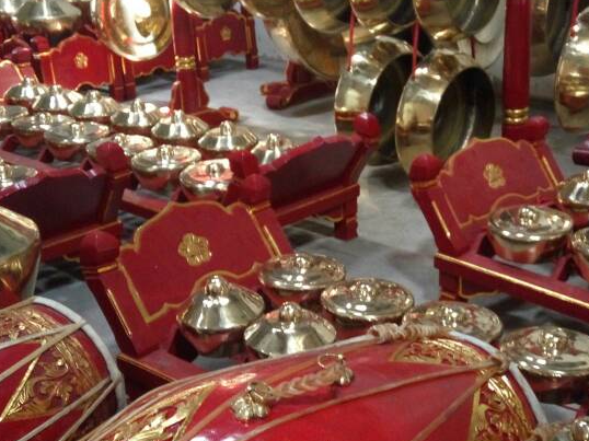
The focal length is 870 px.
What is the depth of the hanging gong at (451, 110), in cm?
246.5
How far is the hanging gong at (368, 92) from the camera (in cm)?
270.1
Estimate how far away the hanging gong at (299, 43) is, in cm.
303.1
